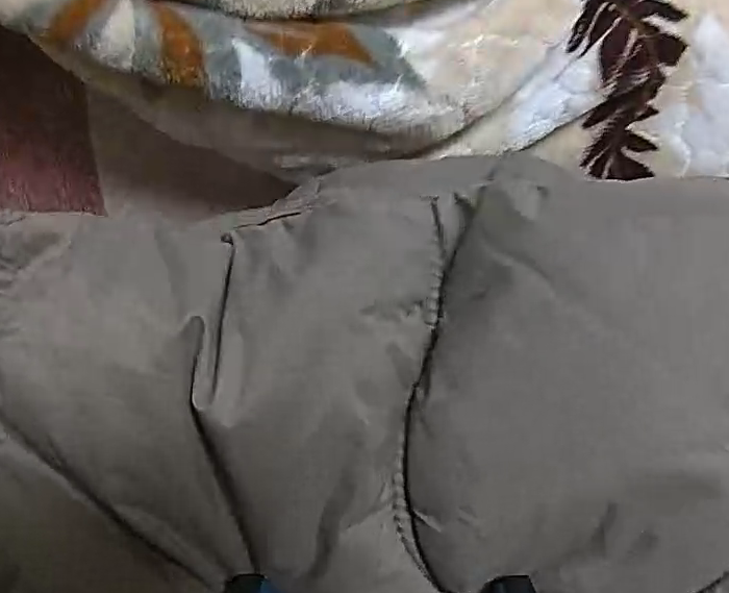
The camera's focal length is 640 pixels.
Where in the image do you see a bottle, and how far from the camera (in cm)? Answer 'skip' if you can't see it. skip
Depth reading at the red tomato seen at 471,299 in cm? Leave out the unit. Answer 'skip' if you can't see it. skip
Locate a puffy grey-brown quilted jacket and estimate the distance from the camera (cm). Answer 'skip' if you can't see it. 596,379, 10.7 cm
